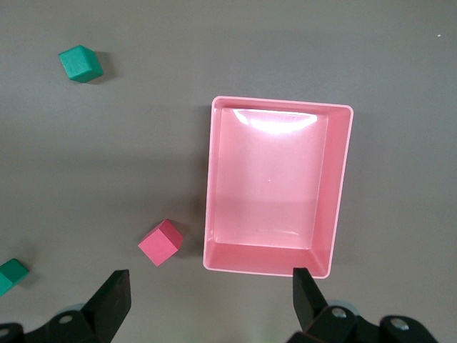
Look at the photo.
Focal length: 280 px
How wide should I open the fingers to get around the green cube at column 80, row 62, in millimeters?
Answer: 62 millimeters
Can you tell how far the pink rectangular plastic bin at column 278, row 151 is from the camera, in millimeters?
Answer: 576 millimeters
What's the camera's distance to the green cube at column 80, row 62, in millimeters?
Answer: 514 millimeters
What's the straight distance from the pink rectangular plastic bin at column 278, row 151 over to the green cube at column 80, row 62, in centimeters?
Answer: 42.0 centimeters
